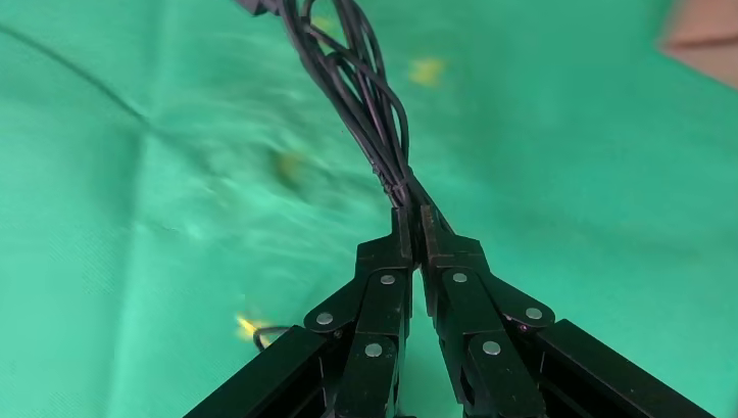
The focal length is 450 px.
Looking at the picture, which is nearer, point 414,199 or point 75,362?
point 414,199

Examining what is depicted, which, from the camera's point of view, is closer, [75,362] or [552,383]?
[552,383]

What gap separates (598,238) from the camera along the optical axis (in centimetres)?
27.0

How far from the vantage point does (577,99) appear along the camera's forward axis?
0.240 meters

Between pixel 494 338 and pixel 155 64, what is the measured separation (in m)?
0.176

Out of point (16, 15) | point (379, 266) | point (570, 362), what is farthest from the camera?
point (16, 15)

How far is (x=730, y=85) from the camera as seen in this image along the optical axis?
25.8 centimetres

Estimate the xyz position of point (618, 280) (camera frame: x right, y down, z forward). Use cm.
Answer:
(16.3, 4.7, 28.2)

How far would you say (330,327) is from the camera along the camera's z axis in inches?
3.85

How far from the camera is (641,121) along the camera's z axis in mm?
253

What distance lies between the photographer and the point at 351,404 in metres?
0.075

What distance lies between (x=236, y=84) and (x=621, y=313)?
0.902 ft

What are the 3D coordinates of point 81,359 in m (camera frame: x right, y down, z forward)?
(-0.138, 0.072, 0.216)

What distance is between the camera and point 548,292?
0.273 metres

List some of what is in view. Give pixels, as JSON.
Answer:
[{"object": "cord", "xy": [358, 91]}]

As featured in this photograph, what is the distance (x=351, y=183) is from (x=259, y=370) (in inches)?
5.74

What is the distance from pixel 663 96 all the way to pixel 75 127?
0.303 metres

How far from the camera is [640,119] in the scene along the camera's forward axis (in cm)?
25.3
